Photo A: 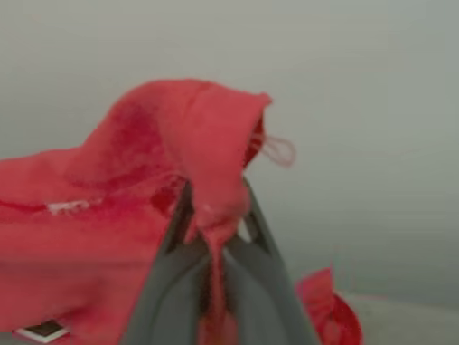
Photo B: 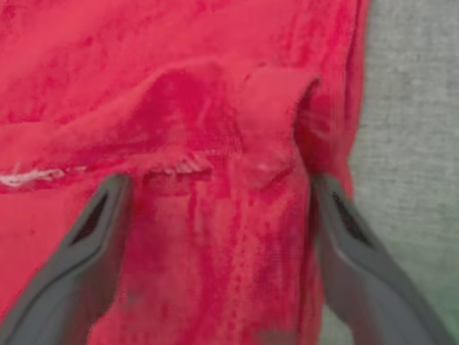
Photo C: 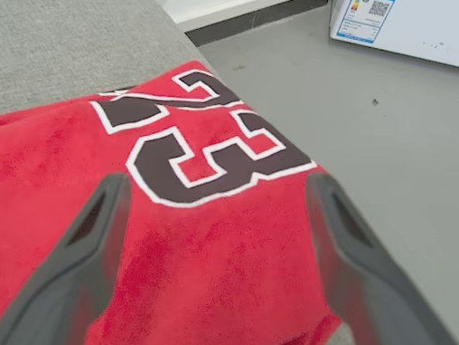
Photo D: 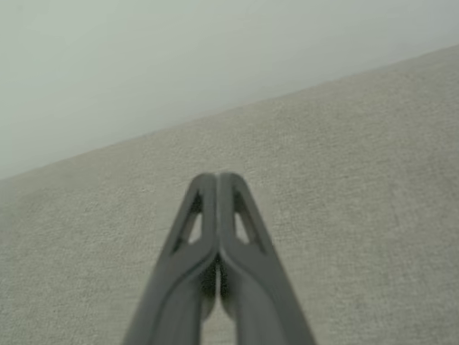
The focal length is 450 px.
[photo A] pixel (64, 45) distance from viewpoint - 30.8 cm.
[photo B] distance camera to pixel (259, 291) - 9.7 cm.
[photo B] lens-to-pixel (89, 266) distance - 8.0 cm.
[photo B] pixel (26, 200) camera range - 11.7 cm.
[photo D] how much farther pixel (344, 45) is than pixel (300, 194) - 30.2 cm.
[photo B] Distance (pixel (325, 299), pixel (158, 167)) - 5.0 cm.
